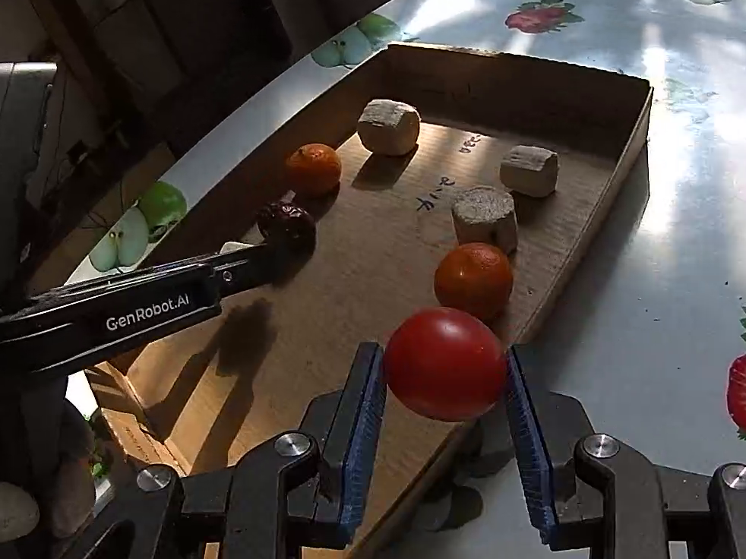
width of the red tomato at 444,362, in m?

0.030 m.

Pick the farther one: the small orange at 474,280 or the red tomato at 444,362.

The small orange.

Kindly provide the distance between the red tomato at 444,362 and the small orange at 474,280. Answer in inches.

3.2 in.

